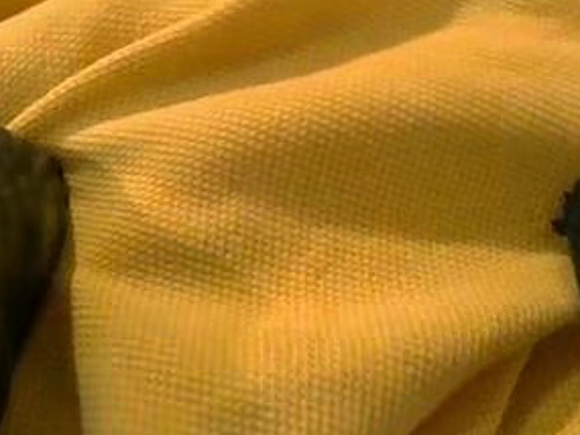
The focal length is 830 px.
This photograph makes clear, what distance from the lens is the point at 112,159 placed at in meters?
0.094

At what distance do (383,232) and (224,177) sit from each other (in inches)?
0.78

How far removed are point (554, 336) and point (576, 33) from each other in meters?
0.040

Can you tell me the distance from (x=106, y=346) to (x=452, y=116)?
1.84 inches

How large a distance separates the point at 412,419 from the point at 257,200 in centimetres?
2.8

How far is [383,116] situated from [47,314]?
44 mm

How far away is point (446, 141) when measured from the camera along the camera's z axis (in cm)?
9.7

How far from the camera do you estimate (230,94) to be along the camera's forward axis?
97 millimetres

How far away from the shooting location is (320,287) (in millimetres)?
92

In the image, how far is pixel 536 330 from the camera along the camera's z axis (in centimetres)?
9.3

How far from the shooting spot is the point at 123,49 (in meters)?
0.099

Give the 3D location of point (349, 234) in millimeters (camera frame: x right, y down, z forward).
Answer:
(7, 2, 96)

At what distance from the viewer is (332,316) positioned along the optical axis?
89mm

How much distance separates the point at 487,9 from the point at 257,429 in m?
0.065

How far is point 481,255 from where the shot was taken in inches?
3.89

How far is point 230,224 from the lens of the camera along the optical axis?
3.61 inches

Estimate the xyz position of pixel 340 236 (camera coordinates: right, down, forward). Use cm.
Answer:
(0.6, 0.2, 9.5)

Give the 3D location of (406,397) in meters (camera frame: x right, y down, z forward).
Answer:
(0.011, 0.018, 0.085)
